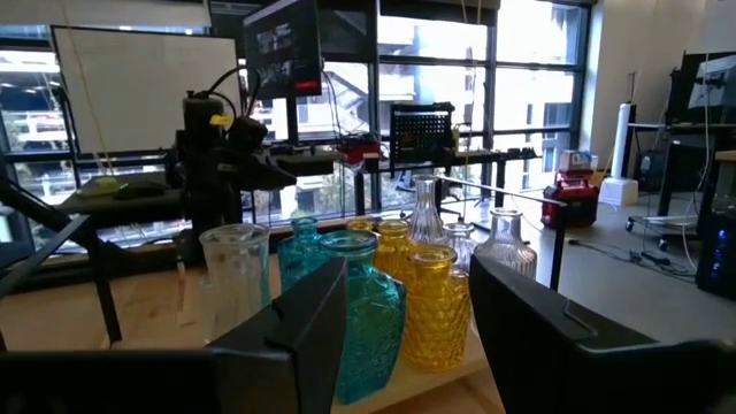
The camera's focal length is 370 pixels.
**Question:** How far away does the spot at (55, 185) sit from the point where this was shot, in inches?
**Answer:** Estimated at 111.2 in.

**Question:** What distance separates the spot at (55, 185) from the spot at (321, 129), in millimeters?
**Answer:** It comes to 2104 mm.

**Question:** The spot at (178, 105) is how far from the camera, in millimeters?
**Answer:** It's 2613 mm away.

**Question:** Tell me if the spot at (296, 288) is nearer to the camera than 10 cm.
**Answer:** Yes.

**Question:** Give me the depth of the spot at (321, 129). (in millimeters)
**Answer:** I'd estimate 3375 mm.

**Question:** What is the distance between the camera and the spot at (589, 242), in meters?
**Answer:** I'd estimate 3.229 m.

